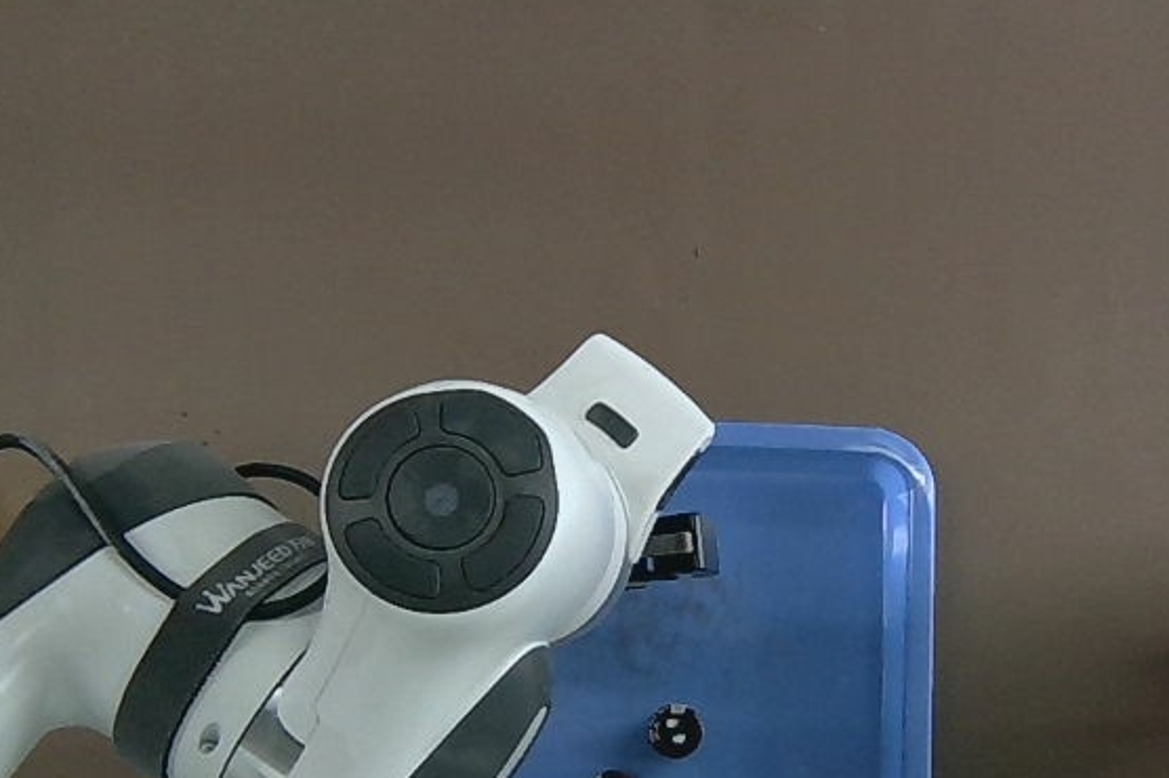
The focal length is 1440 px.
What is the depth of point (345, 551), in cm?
42.6
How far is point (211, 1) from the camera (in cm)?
89.1
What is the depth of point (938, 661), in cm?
84.4
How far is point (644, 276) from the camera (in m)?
0.879
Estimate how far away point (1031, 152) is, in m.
0.886
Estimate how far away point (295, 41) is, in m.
0.889
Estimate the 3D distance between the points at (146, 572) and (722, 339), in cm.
48.0
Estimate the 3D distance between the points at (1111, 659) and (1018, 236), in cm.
26.2
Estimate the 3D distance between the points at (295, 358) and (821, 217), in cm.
33.2
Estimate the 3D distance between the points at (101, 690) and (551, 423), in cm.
17.1
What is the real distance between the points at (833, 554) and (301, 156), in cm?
40.8
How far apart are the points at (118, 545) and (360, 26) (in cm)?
53.7
